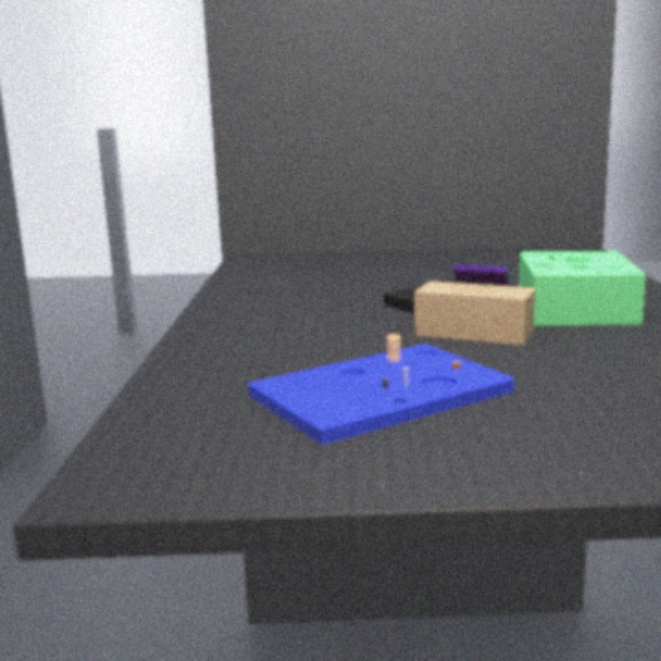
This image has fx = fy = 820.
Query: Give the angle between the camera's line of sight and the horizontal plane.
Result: 16 degrees
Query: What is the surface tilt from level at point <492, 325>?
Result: 90 degrees
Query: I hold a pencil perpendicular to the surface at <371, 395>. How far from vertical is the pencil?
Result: 1 degree
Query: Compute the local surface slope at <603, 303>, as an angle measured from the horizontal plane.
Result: 90 degrees
